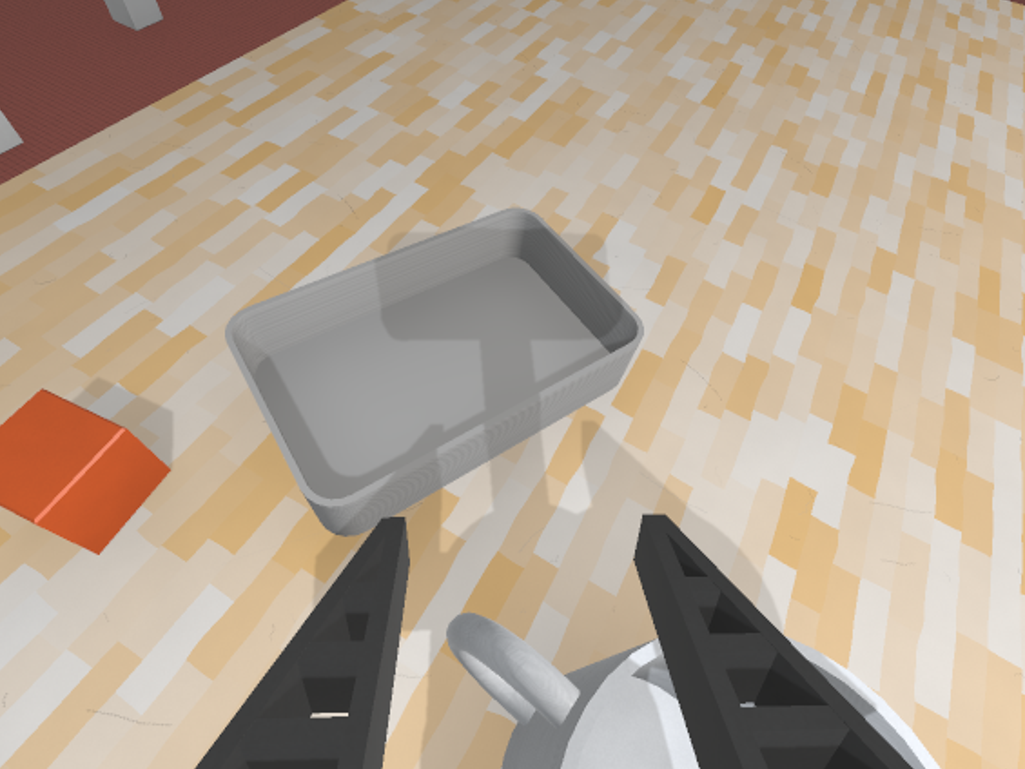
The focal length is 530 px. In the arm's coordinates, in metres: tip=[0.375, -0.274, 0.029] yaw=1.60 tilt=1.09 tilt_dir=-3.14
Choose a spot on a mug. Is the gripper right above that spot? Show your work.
Mug: pixel (628, 735)
Where the gripper would land, going straight down: (488, 619)
Offset right in the image ≈ 0.051 m
Offset up in the image ≈ -0.040 m
Image right, in the arm's axes = (cos(yaw), sin(yaw)) = (cos(1.60), sin(1.60)) = (-0.029, 1.000)
Image up, in the arm's axes = (-sin(yaw), cos(yaw)) = (-1.000, -0.029)
Move = offset right × image right + offset up × image up = 0.051 × (-0.029, 1.000) + (-0.040) × (-1.000, -0.029) = (0.039, 0.052) m
Goal = tip + move = (0.375, -0.274) + (0.039, 0.052) = (0.414, -0.222) m
Distance to move = √(0.039² + 0.052²) = 0.065 m
Lined up (within 0.02 m)? 0.065 ≥ 0.02, so no
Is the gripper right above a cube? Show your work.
Cube: pixel (64, 470)
Where the gripper would land, going straight down: (488, 619)
Offset right in the image ≈ -0.156 m
Offset up in the image ≈ 0.045 m
Image right, in the arm's axes = (cos(yaw), sin(yaw)) = (cos(1.60), sin(1.60)) = (-0.029, 1.000)
Image up, in the arm's axes = (-sin(yaw), cos(yaw)) = (-1.000, -0.029)
Move = offset right × image right + offset up × image up = -0.156 × (-0.029, 1.000) + 0.045 × (-1.000, -0.029) = (-0.040, -0.157) m
Goal = tip + move = (0.375, -0.274) + (-0.040, -0.157) = (0.335, -0.431) m
Distance to move = √((-0.040)² + (-0.157)²) = 0.162 m
Lined up (within 0.02 m)? 0.162 ≥ 0.02, so no
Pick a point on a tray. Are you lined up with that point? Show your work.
Tray: pixel (429, 361)
Where the gripper would land, going straight down: (488, 619)
Offset right in the image ≈ -0.029 m
Offset up in the image ≈ 0.125 m
Image right, in the arm's axes = (cos(yaw), sin(yaw)) = (cos(1.60), sin(1.60)) = (-0.029, 1.000)
Image up, in the arm's axes = (-sin(yaw), cos(yaw)) = (-1.000, -0.029)
Move = offset right × image right + offset up × image up = -0.029 × (-0.029, 1.000) + 0.125 × (-1.000, -0.029) = (-0.124, -0.033) m
Goal = tip + move = (0.375, -0.274) + (-0.124, -0.033) = (0.251, -0.307) m
Distance to move = √((-0.124)² + (-0.033)²) = 0.128 m
Lined up (within 0.02 m)? 0.128 ≥ 0.02, so no
